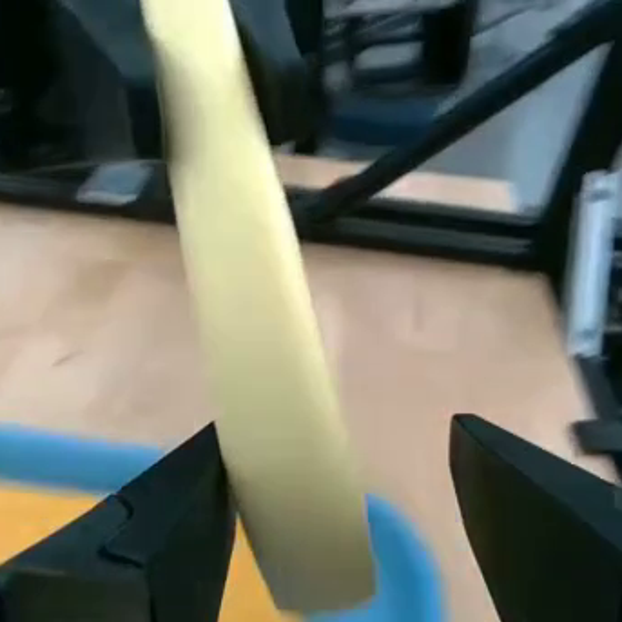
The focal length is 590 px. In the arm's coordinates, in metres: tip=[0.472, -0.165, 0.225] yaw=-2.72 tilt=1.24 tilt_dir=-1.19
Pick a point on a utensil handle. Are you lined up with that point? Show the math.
Utensil handle: pixel (252, 345)
Where the gripper would land, going straight down: below the picture
Offset right in the picture ≈ -0.018 m
Offset up in the picture ≈ -0.006 m, ignoring height (the point only appears above the landing spot because of the viewpoint)
Picture right, in the arm's axes = (cos(yaw), sin(yaw)) = (cos(-2.72), sin(-2.72)) = (-0.912, -0.409)
Picture up, in the arm's axes = (-sin(yaw), cos(yaw)) = (0.409, -0.912)
Move = offset right × picture right + offset up × picture up = -0.018 × (-0.912, -0.409) + (-0.006) × (0.409, -0.912) = (0.014, 0.013) m
New position = tip + move = (0.472, -0.165) + (0.014, 0.013) = (0.486, -0.152) m
Length of the move = √(0.014² + 0.013²) = 0.019 m
Lined up (within 0.02 m)? 0.019 < 0.02, so yes
